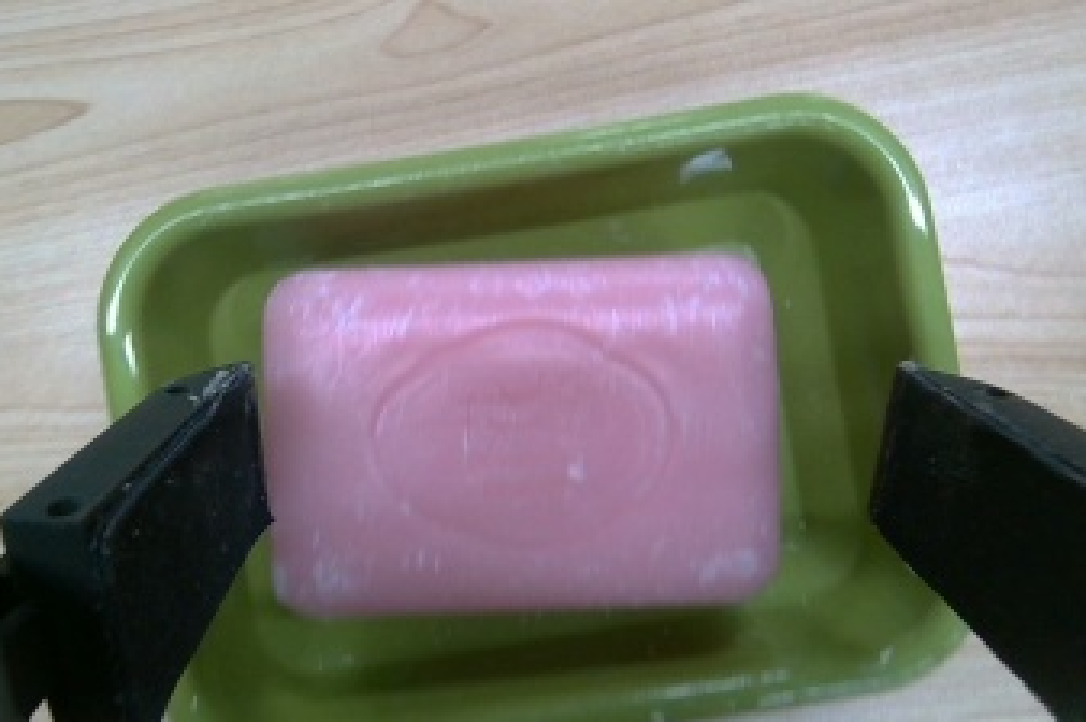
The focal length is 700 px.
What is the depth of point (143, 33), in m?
0.144
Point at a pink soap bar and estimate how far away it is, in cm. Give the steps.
Position in the image: (523, 407)
Edges: (515, 265), (528, 607)
Size in the image = √((528 - 515)² + (607 - 265)²) = 342 px
Real size ≈ 5.1 cm
Distance from the camera = focal length × real size / size in the image = 700 × 5.1 / 342 = 10.4 cm
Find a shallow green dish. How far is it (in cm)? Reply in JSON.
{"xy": [775, 178], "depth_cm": 11.8}
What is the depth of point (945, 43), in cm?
14.0
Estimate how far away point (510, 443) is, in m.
0.101
